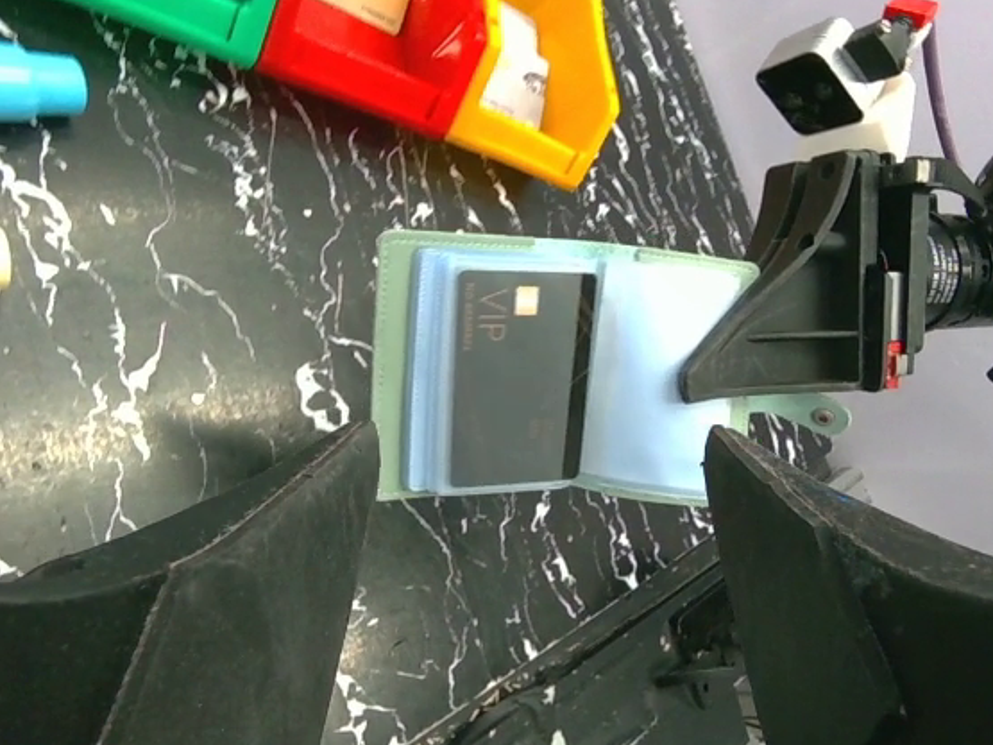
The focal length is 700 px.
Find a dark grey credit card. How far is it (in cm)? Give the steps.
Pixel: (523, 325)
Edges: (517, 483), (526, 272)
Apparent size = √((526 − 517)² + (483 − 272)²) = 211 px
True size ≈ 8.2 cm
Distance = focal length × true size / apparent size = 700 × 8.2 / 211 = 27.2 cm
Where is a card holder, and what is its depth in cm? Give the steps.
Pixel: (659, 299)
Edges: (608, 493), (614, 244)
Apparent size = √((614 − 608)² + (493 − 244)²) = 249 px
True size ≈ 10.0 cm
Distance = focal length × true size / apparent size = 700 × 10.0 / 249 = 28.1 cm
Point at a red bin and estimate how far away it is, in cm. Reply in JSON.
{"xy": [415, 92], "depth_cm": 42.1}
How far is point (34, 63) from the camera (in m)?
0.296
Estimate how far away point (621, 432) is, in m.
0.283
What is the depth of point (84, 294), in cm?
30.9
